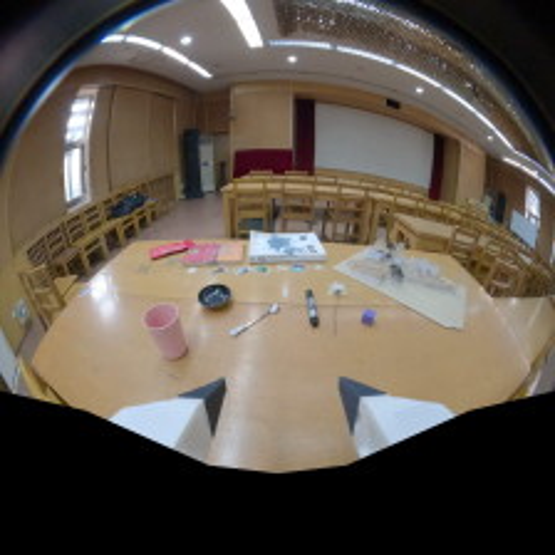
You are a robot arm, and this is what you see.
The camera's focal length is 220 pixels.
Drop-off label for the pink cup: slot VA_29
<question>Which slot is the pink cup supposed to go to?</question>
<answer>Slot VA_29</answer>
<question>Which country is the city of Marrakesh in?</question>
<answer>Morocco</answer>
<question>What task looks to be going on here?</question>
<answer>It looks like a two-jawed gripper is about to handle small items on a tabletop, but it's not clear which one.</answer>
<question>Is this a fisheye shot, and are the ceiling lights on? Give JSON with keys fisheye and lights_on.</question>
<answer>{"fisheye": true, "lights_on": true}</answer>
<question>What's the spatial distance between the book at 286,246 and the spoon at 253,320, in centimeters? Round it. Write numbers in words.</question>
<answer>thirty-eight centimetres</answer>
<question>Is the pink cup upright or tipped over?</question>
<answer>The pink cup is standing upright.</answer>
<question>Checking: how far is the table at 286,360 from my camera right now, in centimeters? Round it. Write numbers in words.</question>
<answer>forty-three centimetres</answer>
